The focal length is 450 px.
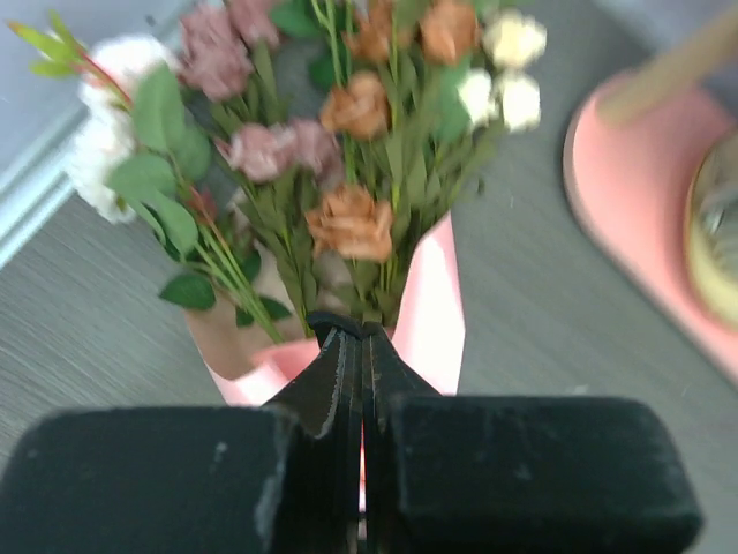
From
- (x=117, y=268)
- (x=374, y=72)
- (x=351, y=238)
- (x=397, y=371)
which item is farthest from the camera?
(x=117, y=268)

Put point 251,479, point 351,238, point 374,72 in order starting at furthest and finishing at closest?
point 374,72 > point 351,238 > point 251,479

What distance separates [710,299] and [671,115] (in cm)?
17.0

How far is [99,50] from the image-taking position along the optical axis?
283 millimetres

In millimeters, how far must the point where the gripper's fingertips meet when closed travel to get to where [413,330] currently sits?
154

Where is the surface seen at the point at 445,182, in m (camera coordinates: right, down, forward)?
(0.058, -0.074, 0.346)

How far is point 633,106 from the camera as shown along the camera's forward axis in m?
0.359

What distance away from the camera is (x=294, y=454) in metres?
0.037

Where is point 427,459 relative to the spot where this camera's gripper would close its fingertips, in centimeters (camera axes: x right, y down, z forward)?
(0.7, -0.5, -11.7)

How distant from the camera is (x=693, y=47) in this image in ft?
1.000

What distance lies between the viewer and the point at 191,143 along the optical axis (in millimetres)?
318

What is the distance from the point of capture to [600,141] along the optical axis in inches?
15.60

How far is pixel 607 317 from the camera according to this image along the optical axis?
1.352 ft

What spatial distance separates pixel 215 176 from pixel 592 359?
1.169 ft

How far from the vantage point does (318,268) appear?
14.14 inches

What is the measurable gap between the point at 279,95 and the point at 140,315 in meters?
0.206

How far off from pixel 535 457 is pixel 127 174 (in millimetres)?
317

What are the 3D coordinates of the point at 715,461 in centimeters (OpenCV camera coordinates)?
(32.2, 16.9, 41.8)

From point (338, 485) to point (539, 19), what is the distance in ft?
1.651

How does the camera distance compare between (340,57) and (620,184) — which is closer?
(340,57)

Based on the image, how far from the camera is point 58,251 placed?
0.333 metres

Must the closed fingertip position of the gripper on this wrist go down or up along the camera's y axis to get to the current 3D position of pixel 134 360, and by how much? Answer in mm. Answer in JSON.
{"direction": "down", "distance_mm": 42}

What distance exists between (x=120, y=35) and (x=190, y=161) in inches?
5.69

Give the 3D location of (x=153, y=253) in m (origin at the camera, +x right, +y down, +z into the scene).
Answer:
(-0.166, -0.020, 0.345)

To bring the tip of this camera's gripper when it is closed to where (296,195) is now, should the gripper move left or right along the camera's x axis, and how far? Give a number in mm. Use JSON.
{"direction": "left", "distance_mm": 49}

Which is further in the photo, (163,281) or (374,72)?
(163,281)
